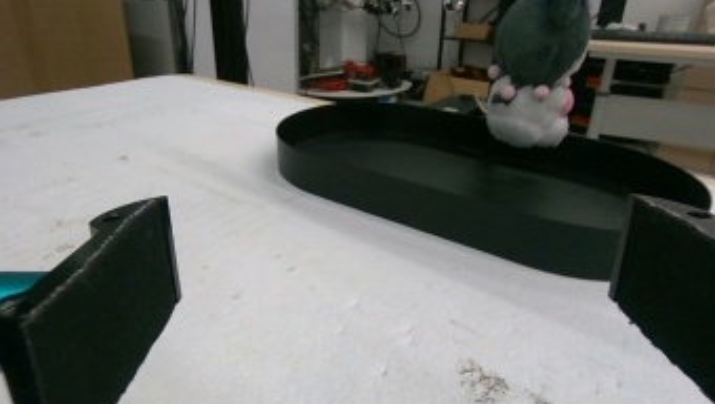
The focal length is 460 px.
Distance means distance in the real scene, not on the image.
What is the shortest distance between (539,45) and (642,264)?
0.231 metres

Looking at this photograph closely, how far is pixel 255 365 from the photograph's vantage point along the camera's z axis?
0.583 ft

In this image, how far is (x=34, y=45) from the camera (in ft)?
5.680

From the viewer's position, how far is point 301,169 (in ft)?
1.038

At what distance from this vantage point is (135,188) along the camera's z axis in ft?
1.047

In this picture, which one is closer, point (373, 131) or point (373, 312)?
point (373, 312)

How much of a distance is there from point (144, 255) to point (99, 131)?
0.428m

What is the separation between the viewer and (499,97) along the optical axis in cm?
31.6

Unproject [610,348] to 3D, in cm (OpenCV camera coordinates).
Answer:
(10.5, 6.0, 19.2)

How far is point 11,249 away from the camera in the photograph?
0.802 feet

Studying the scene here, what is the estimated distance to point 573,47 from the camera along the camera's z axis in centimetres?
28.1

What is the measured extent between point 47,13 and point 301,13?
1.670m

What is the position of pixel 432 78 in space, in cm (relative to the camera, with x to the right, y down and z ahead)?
(45.7, -75.7, 281.0)

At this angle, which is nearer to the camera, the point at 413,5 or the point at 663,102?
the point at 663,102

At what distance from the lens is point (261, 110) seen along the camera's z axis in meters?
0.520

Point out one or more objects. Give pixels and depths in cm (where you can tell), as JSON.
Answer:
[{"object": "matt tray", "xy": [446, 190]}, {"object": "toy", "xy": [535, 59], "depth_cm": 28.7}]

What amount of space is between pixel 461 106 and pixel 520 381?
1696 mm

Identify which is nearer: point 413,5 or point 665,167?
point 665,167
